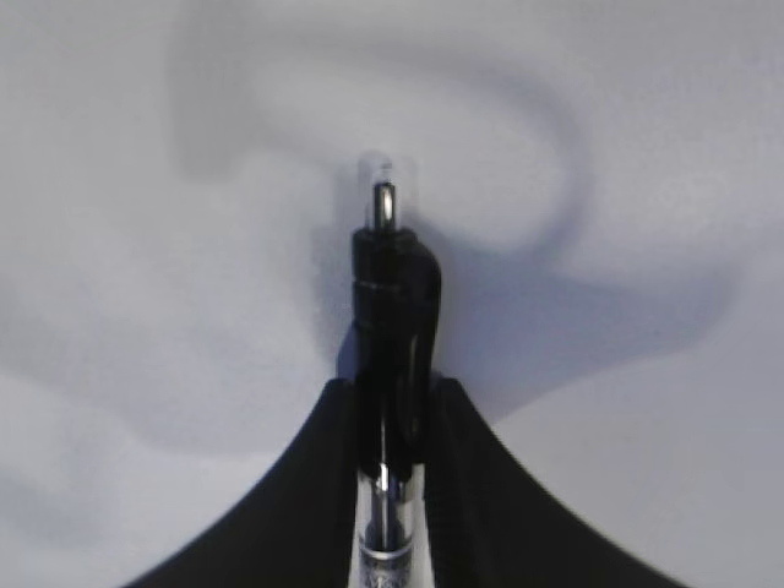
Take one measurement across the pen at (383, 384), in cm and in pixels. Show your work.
Physical size ≈ 1.4 cm
Edges: (355, 384), (429, 384)
Size in pixels = 429 − 355 = 74 px
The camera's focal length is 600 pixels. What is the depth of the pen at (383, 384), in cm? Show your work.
Depth = focal length × physical size / size in pixels = 600 × 1.4 / 74 = 11.4 cm
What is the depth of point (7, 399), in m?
0.135
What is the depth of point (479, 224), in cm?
11.1
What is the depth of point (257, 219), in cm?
11.4
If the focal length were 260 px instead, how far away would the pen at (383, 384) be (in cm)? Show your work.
Depth = focal length × physical size / size in pixels = 260 × 1.4 / 74 = 4.9 cm
